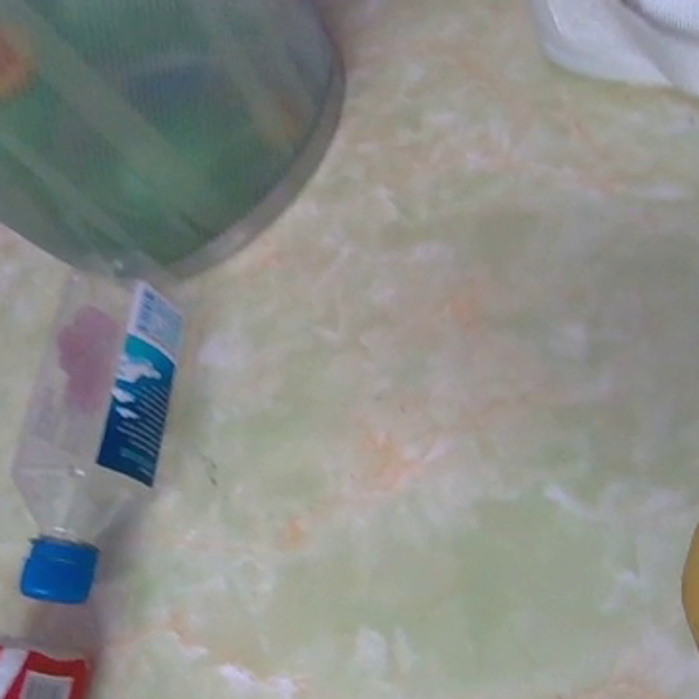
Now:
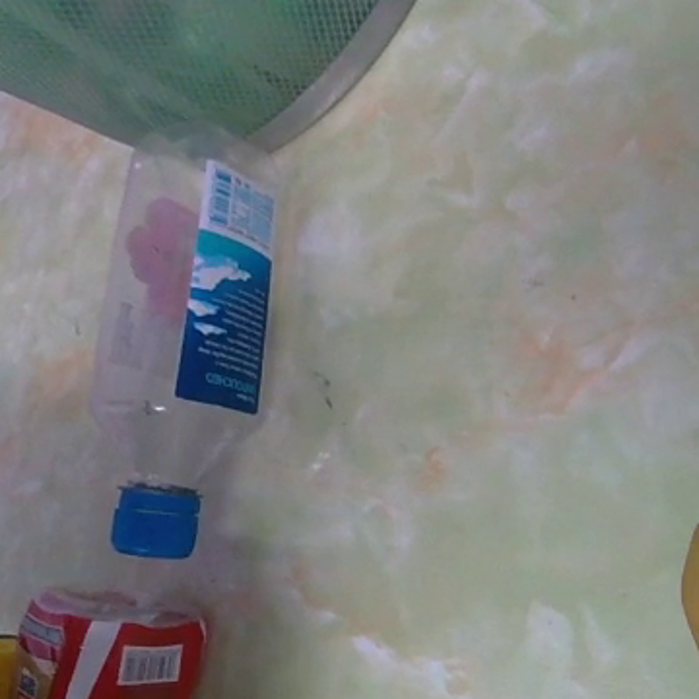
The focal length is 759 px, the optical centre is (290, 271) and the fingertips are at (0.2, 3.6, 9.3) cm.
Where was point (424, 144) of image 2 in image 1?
[304, 290]
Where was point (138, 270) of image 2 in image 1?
[63, 362]
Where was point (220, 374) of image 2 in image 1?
[131, 451]
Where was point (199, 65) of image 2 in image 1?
[140, 207]
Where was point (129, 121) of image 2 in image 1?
[73, 242]
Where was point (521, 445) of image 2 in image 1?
[359, 514]
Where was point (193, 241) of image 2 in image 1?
[119, 343]
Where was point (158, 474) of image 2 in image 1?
[67, 529]
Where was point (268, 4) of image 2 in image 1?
[200, 170]
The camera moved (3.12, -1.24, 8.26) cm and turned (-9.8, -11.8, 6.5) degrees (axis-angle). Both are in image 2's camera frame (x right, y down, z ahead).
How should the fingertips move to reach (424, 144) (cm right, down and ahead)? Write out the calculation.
Match in image 1: (304, 290)
Lens distortion: small
Without the rotation = (304, 290) rotated by (9.8, 11.8, -6.5) degrees = (459, 147)
Shift in x = 459 - 424 = 35 px
Pixels from centre = 459 - 290 = 169 px
Depth = (focal length * move right - pixels from centre * move ahead) / shift = (759 * 3.12 - 169 * 8.26) / 35 = (2368.08 - 1395.94) / 35 = 972.14 / 35 = 27.8 cm
Right of the camera = (x - centre x) * depth / focal length = (424 - 290) * 27.8 / 759 = 4.9 cm
Down from the camera = (y - centre y) * depth / focal length = (144 - 271) * 27.8 / 759 = -4.7 cm
Offset = (right, down, depth) - fingertips = (4.9, -4.7, 27.8) - (0.2, 3.6, 9.3) = (4.7, -8.3, 18.5) cm
If I closed now, would that point be between the fingertips? no
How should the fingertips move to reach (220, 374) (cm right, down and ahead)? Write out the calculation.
Match in image 1: (131, 451)
Lens distortion: small
Without the rotation = (131, 451) rotated by (9.8, 11.8, -6.5) degrees = (305, 323)
Shift in x = 305 - 220 = 85 px
Pixels from centre = 305 - 290 = 15 px
Depth = (focal length * move right - pixels from centre * move ahead) / shift = (759 * 3.12 - 15 * 8.26) / 85 = (2368.08 - 123.9) / 85 = 2244.18 / 85 = 26.4 cm
Right of the camera = (x - centre x) * depth / focal length = (220 - 290) * 26.4 / 759 = -2.4 cm
Down from the camera = (y - centre y) * depth / focal length = (374 - 271) * 26.4 / 759 = 3.6 cm
Offset = (right, down, depth) - fingertips = (-2.4, 3.6, 26.4) - (0.2, 3.6, 9.3) = (-2.6, 0.0, 17.1) cm
If I closed now, would that point be between the fingertips? no
